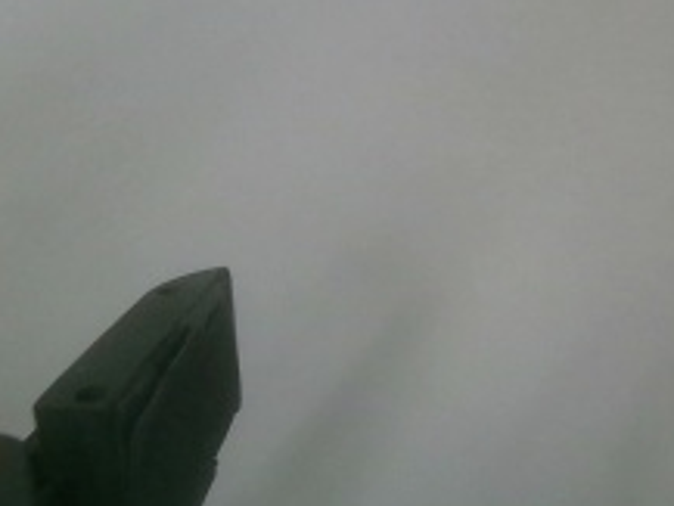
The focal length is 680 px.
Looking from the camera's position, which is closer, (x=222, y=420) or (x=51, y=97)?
(x=222, y=420)

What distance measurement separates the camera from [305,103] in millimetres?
198

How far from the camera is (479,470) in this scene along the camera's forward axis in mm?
160

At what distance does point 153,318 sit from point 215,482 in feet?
0.274

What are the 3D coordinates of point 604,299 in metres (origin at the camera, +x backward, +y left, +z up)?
(-0.179, -0.073, -0.013)

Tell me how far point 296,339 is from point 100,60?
99 millimetres

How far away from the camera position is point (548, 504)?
157 mm

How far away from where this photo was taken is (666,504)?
0.158 metres

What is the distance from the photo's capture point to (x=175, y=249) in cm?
17.8

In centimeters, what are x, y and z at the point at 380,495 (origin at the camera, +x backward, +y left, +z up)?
(-15.7, -1.0, -5.7)

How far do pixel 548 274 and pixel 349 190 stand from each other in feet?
0.195

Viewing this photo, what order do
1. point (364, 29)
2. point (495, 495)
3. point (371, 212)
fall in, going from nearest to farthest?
point (495, 495), point (371, 212), point (364, 29)

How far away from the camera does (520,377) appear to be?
169 millimetres

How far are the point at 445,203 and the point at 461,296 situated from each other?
28 mm

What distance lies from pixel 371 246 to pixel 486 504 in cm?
7.1

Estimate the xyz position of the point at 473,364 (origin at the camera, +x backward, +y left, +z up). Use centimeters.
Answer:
(-17.0, -3.5, -2.9)

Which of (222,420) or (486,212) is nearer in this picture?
(222,420)

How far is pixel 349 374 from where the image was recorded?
0.168 metres

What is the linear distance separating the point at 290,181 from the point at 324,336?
0.045 metres

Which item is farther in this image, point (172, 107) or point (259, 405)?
point (172, 107)

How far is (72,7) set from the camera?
206 millimetres

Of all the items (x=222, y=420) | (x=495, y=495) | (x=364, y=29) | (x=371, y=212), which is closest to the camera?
(x=222, y=420)

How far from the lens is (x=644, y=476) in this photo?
0.161 meters
